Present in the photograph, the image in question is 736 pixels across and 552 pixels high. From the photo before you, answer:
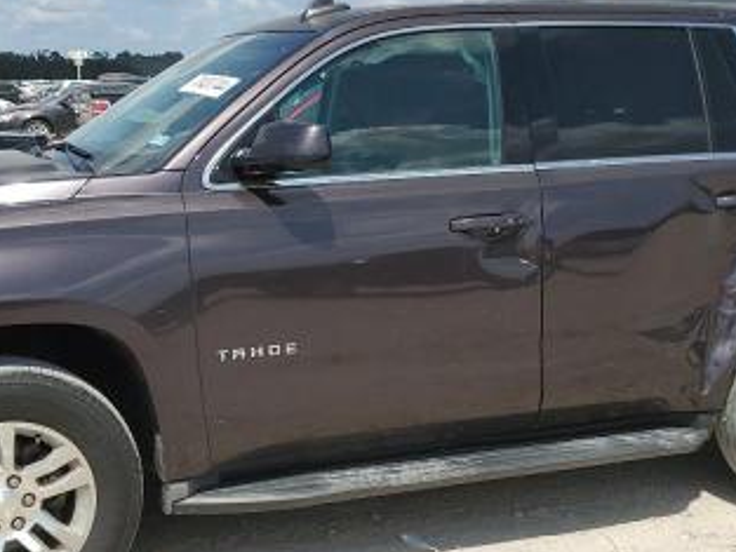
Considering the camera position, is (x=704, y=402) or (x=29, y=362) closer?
(x=29, y=362)

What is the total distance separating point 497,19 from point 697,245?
1.08 meters

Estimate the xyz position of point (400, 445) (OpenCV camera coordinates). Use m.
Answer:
(0.11, 0.57, 3.92)

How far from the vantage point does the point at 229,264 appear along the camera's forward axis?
3.56 metres

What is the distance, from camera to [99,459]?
350cm

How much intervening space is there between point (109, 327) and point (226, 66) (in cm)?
116

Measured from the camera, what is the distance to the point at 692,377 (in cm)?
429

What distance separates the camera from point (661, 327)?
165 inches

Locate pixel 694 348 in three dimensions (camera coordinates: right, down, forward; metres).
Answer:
(1.18, 0.26, 4.26)

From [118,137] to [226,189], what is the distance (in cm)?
71

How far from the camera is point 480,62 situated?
4.03 metres

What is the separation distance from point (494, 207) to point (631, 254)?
55cm

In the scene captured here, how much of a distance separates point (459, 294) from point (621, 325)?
66 centimetres

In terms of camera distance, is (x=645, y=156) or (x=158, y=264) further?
(x=645, y=156)

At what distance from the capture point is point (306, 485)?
3.71 metres

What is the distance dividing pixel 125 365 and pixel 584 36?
199 centimetres

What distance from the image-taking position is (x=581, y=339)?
4053mm

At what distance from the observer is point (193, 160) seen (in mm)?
3651

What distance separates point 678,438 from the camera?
4.25m

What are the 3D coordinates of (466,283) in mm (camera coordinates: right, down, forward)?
(323, 23, 3840)
